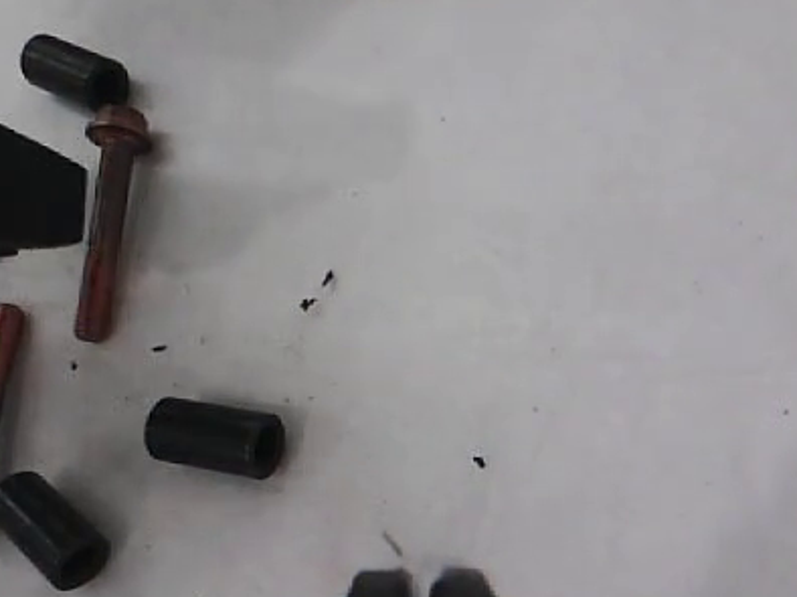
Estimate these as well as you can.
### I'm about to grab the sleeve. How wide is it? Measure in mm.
18 mm

